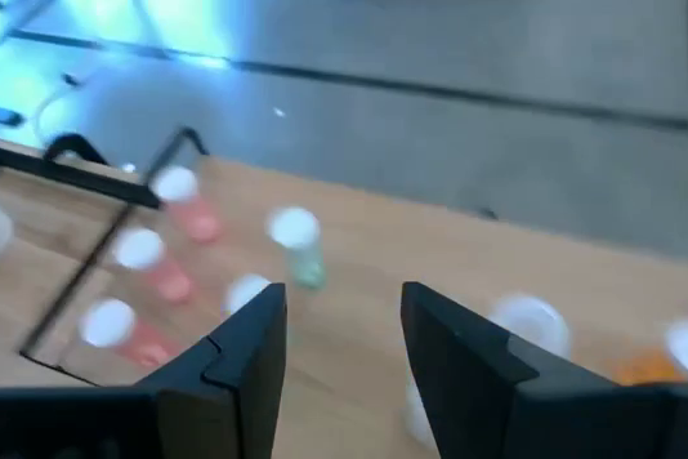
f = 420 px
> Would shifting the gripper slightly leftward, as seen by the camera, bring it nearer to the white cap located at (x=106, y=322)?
yes
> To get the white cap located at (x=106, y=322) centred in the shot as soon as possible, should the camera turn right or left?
left
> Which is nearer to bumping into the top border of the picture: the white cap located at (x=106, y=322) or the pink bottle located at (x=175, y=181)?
the pink bottle
